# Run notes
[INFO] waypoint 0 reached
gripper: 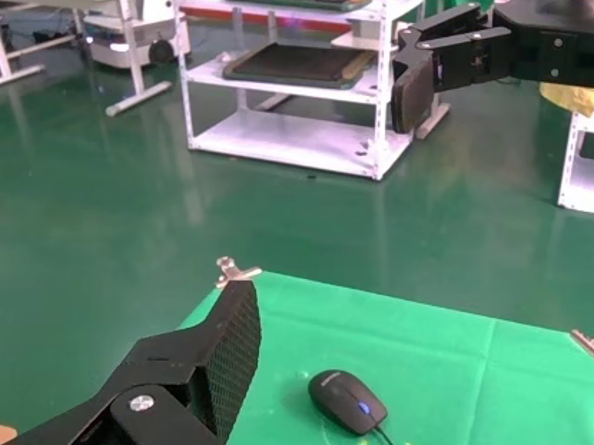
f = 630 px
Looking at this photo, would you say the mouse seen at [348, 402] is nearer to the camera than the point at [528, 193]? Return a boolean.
true

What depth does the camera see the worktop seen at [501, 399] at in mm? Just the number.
723

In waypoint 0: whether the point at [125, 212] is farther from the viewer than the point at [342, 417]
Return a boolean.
true

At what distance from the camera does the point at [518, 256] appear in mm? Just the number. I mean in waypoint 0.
2130

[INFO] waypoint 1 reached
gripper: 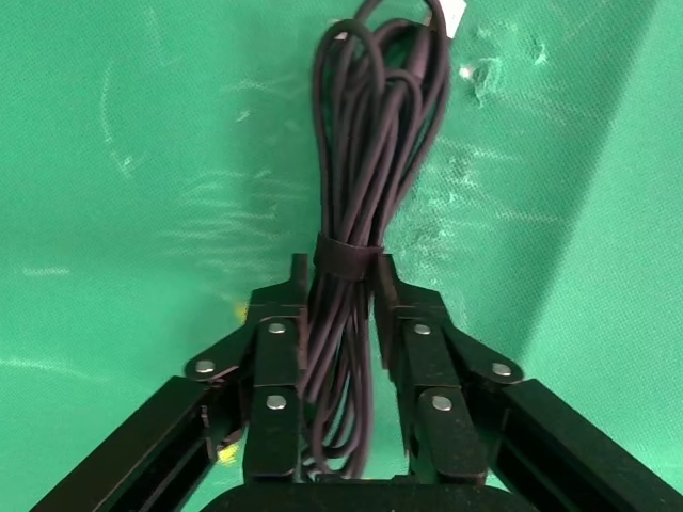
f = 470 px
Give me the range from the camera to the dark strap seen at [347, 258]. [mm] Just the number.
152

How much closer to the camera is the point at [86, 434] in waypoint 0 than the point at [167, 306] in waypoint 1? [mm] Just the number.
73

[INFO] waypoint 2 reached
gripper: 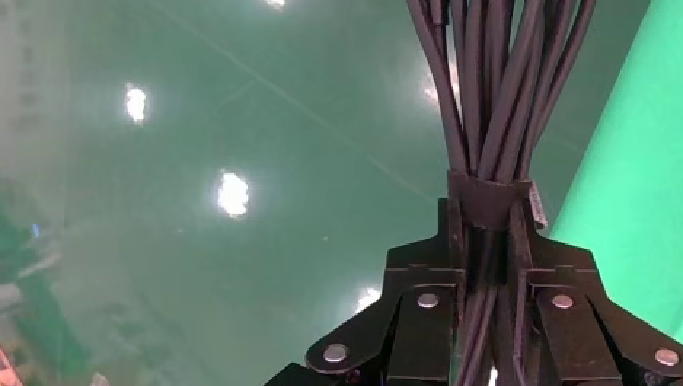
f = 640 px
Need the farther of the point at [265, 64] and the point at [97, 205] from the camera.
point at [97, 205]

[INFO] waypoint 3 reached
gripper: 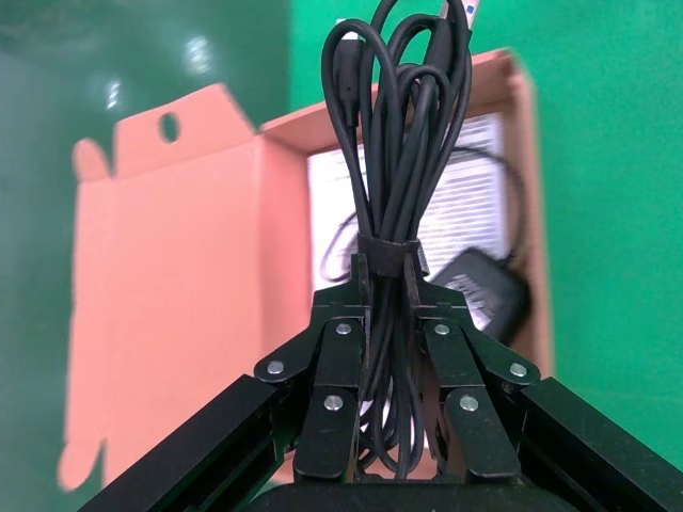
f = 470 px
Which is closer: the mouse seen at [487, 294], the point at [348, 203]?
mouse seen at [487, 294]

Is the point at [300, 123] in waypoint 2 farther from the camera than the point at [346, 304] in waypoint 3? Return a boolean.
true

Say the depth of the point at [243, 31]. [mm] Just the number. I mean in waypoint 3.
401

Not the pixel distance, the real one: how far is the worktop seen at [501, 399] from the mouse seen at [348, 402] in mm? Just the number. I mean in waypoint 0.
193

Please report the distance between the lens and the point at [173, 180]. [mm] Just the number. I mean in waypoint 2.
907

